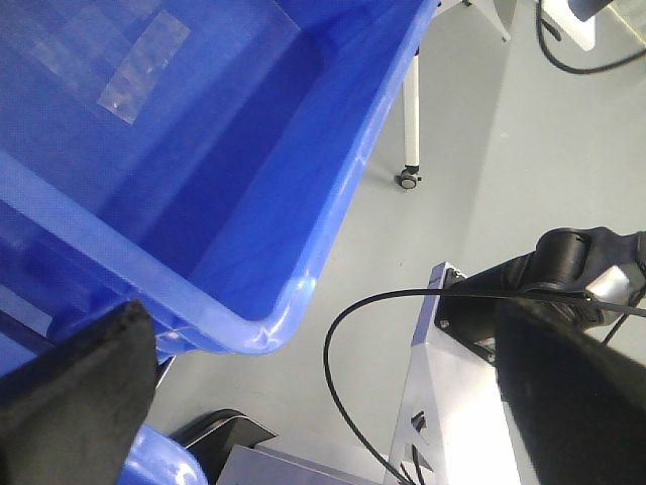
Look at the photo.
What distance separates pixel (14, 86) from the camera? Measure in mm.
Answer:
341 millimetres
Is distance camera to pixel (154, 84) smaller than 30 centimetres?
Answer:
no
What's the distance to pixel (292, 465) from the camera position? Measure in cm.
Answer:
79 centimetres
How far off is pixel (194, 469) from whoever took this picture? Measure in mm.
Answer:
181 millimetres
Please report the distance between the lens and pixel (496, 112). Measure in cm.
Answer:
221 centimetres
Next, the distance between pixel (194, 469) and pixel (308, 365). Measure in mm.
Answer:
1089 millimetres
